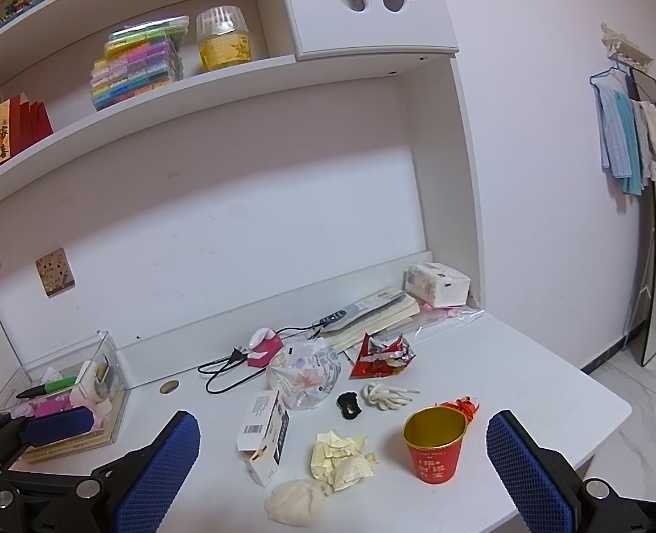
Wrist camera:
Q: Would you say the point at (525, 151) sits under 670 millimetres away from the camera? Reply YES or NO.
A: NO
Q: The point at (190, 437) nearer to the lens than the point at (319, 244)? Reply YES or NO.
A: YES
Q: Estimate how far from the lens the point at (362, 290) is. [mm]
A: Approximately 817 millimetres
Q: Tell me the distance from the viewpoint to the point at (168, 73). [mm]
A: Approximately 429 millimetres
Q: Give the depth of the point at (98, 281) relative to the camera. [mm]
A: Approximately 649 millimetres
Q: So is the point at (372, 201) further from the camera than 2000 millimetres, would you say? Reply YES or NO.
A: NO
Q: Between the point at (190, 437) and the point at (525, 151), what's the distance (mm)?
A: Approximately 1092 millimetres
